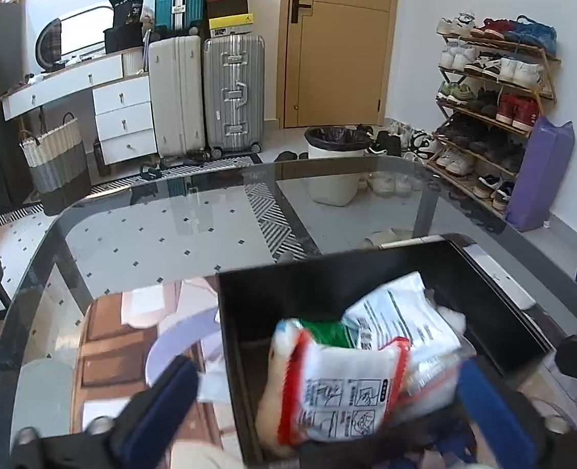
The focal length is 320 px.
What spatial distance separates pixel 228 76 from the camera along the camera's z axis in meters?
1.58

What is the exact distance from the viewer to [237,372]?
15.0 cm

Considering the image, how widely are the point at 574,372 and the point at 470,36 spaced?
1.75 m

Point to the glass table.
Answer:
[188,239]

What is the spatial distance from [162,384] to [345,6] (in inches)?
101.38

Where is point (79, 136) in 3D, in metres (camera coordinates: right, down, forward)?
(-1.176, -0.571, 1.416)

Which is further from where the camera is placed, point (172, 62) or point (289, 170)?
point (172, 62)

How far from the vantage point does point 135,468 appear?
0.06 meters

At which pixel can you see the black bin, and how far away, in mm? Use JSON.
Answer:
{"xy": [501, 306], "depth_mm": 164}

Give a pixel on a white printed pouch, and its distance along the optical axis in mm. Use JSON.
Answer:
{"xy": [398, 316], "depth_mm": 184}

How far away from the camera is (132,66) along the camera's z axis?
142.2 cm

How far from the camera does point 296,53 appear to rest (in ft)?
6.73

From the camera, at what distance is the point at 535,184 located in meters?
1.07

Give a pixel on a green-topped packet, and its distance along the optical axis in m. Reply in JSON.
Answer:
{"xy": [327, 334], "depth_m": 0.190}

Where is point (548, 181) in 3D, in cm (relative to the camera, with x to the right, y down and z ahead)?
(115.7, -28.3, 105.6)

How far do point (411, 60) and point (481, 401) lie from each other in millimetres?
2559

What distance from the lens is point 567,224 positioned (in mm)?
1112

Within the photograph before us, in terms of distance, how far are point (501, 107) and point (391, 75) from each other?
1335mm

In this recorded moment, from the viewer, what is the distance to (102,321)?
244 mm

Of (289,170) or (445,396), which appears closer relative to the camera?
(445,396)

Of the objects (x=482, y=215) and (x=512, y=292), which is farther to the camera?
(x=482, y=215)
